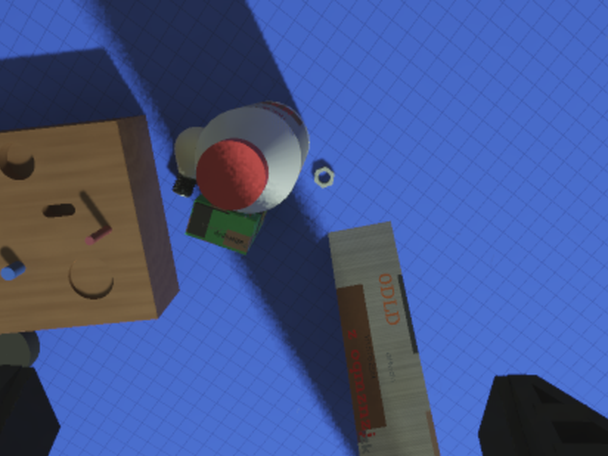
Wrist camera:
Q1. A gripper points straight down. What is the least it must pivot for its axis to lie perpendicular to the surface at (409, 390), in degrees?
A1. 48°

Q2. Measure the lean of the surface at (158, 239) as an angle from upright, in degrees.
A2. 0°

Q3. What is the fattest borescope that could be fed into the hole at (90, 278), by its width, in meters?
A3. 0.03 metres

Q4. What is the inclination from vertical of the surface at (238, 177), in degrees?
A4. 90°

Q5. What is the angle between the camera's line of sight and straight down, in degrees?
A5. 14°

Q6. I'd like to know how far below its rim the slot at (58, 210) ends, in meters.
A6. 0.01 metres

